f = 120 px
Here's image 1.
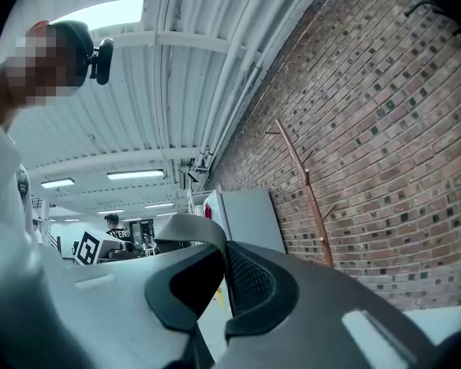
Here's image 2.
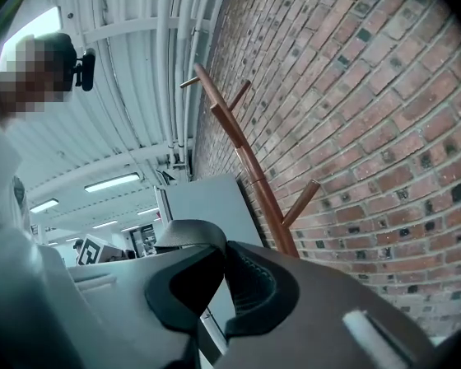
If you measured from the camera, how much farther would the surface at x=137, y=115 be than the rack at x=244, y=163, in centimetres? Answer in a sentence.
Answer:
The front-to-back separation from the rack at x=244, y=163 back to the surface at x=137, y=115 is 119.8 cm.
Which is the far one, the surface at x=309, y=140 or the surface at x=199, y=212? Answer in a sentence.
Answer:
For the surface at x=309, y=140 versus the surface at x=199, y=212, the deeper object is the surface at x=199, y=212.
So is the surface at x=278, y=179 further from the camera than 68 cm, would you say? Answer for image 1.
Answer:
Yep
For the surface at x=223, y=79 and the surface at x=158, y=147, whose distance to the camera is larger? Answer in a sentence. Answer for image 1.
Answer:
Between the surface at x=158, y=147 and the surface at x=223, y=79, the one that lies farther from the camera is the surface at x=158, y=147.
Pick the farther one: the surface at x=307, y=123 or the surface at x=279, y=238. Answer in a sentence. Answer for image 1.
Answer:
Checking the surface at x=307, y=123 against the surface at x=279, y=238, the farther from the camera turns out to be the surface at x=279, y=238.
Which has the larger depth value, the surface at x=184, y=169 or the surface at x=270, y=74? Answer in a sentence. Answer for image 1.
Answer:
Given the surface at x=184, y=169 and the surface at x=270, y=74, the farther one from the lens is the surface at x=184, y=169.
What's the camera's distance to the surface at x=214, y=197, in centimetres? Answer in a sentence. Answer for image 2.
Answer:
The range from the camera to the surface at x=214, y=197 is 80.2 cm.
